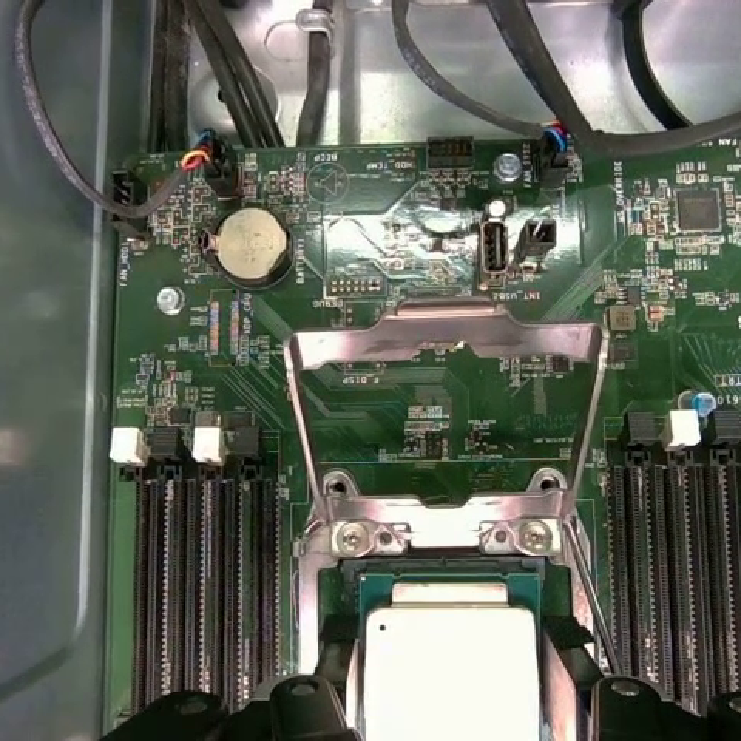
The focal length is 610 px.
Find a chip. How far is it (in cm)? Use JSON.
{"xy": [698, 207], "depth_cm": 16.7}
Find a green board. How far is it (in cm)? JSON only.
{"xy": [663, 235], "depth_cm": 16.7}
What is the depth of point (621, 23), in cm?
18.7
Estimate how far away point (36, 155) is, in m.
0.142
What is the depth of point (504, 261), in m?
0.155
